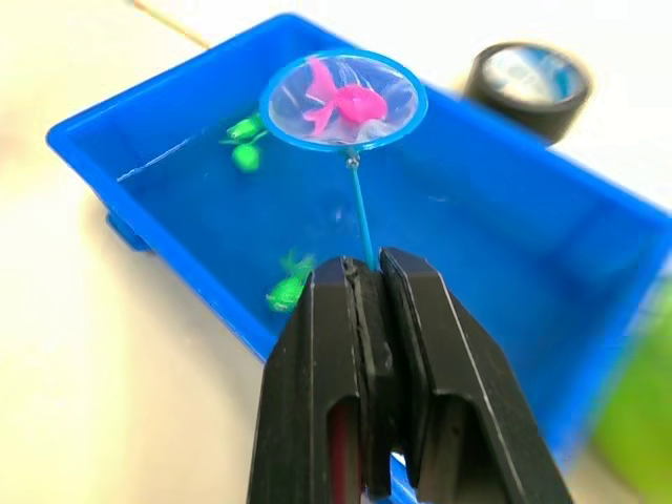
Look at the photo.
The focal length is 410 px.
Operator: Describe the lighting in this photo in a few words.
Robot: Bright, with an overexposed background
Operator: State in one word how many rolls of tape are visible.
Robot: One
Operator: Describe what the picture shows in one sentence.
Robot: A black gripper holds a small blue net with a pink toy fish in it above a blue bin that has green toys inside.
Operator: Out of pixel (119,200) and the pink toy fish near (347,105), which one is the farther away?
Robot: pixel (119,200)
